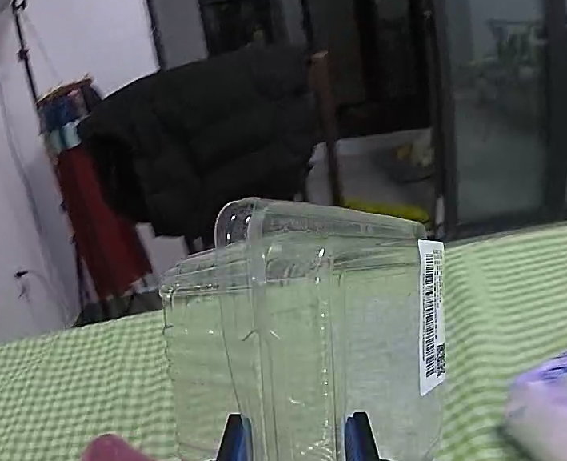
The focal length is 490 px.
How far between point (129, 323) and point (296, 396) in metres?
0.53

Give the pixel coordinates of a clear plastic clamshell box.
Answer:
(303, 348)

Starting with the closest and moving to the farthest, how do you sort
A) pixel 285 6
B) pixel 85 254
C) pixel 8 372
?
pixel 8 372 < pixel 85 254 < pixel 285 6

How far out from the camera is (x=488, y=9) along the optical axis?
5.991 ft

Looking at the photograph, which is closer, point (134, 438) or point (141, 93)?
point (134, 438)

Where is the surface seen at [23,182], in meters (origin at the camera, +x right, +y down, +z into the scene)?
(-0.950, -0.202, 1.637)

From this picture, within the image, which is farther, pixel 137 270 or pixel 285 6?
pixel 285 6

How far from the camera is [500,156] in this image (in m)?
2.13

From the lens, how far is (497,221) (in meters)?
2.23

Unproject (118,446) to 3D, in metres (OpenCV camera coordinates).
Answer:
(-0.112, 0.141, 0.296)

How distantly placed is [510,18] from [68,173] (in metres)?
1.86

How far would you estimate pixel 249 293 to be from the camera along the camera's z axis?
11.2cm

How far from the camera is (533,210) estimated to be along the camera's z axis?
2.25 meters

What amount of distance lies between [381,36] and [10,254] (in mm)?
2766

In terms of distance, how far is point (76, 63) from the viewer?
1584 millimetres

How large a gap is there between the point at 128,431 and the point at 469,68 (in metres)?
2.00

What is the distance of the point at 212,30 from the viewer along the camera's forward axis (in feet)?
10.84

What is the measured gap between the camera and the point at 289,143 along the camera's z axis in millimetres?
978
